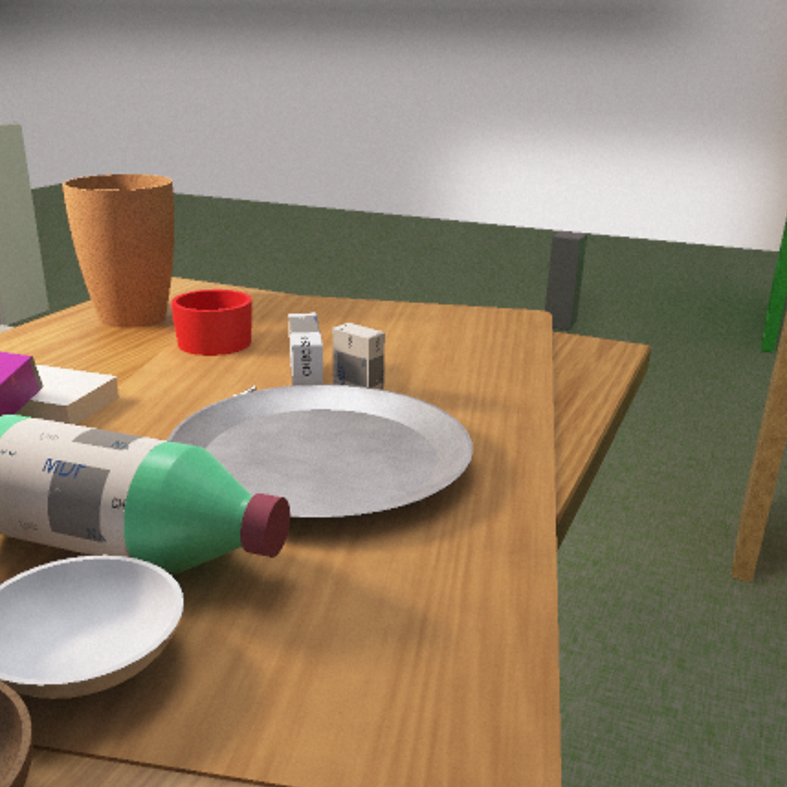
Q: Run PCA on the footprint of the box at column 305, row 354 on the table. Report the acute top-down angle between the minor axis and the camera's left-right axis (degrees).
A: 9°
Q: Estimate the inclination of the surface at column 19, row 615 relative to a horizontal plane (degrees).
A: 48°
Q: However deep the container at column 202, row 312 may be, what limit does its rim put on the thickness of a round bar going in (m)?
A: 0.062 meters
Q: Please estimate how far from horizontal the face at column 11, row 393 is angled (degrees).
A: 90°
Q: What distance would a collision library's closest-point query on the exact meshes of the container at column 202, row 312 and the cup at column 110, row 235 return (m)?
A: 0.047 meters
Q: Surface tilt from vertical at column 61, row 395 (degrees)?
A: 89°
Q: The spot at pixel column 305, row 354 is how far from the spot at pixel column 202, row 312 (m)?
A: 0.133 meters
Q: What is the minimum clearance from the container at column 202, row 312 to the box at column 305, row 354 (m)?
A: 0.053 meters
